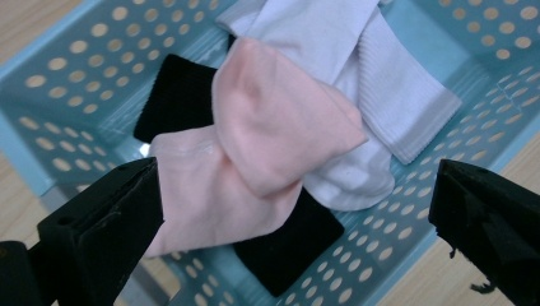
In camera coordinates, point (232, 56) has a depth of 16.7 centimetres.
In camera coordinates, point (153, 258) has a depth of 15.2 centimetres.
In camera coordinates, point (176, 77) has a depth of 21.1 centimetres.
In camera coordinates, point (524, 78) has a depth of 18.2 centimetres.
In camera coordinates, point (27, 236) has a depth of 20.7 centimetres.
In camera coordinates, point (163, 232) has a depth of 14.8 centimetres.
